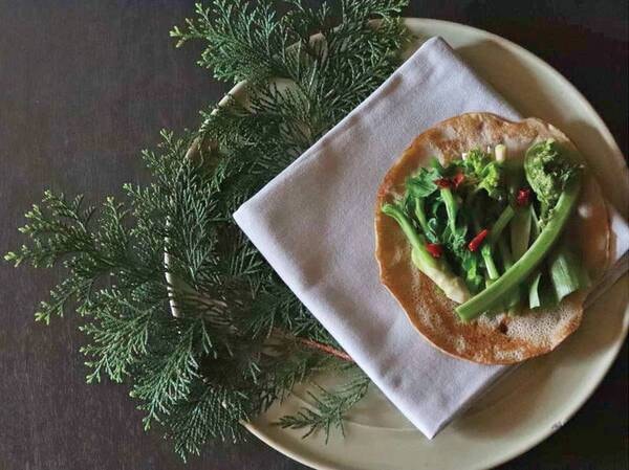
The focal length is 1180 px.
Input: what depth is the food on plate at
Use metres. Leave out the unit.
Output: 0.68
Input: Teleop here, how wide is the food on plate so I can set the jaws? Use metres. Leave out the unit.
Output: 0.14
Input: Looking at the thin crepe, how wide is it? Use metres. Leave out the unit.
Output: 0.15
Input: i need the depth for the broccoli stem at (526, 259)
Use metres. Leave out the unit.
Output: 0.67
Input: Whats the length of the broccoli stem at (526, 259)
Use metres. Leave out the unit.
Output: 0.10
